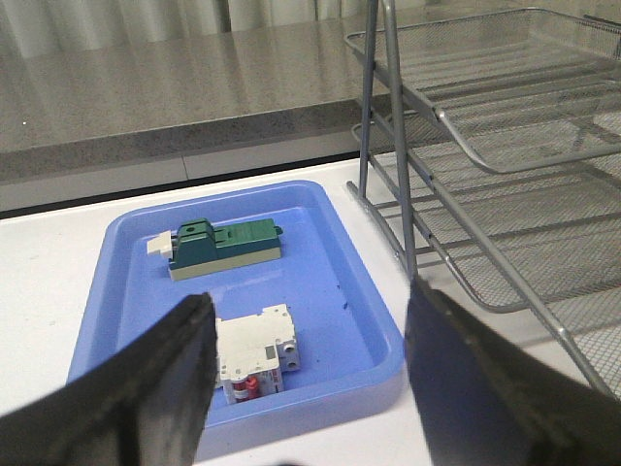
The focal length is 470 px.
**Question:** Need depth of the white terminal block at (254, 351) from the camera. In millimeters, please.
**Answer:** The depth is 368 mm.

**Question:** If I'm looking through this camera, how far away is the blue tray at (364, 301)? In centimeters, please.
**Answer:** Its depth is about 41.8 cm.

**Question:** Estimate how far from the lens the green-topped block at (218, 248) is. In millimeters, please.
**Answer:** I'd estimate 502 mm.

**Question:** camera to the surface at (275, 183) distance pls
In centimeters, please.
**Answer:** Roughly 61.7 cm.

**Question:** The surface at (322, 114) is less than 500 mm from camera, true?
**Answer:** no

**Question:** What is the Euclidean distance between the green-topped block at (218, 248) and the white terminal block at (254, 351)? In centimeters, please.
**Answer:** Close to 16.0 cm.

